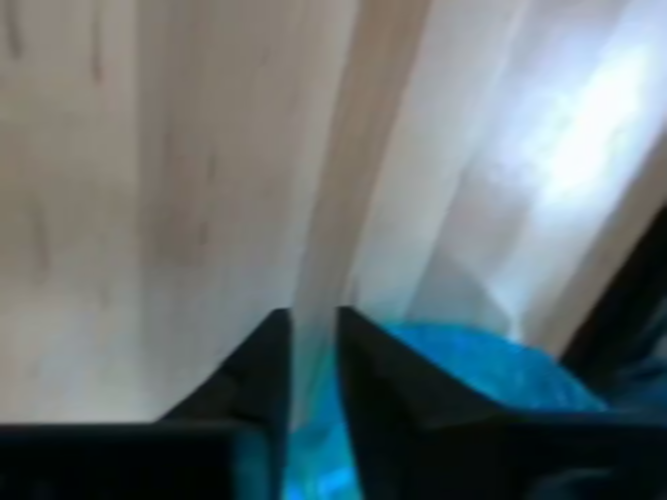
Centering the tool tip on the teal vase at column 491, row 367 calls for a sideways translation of 2.4 in right.
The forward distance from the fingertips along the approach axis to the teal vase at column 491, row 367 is 1.1 in.
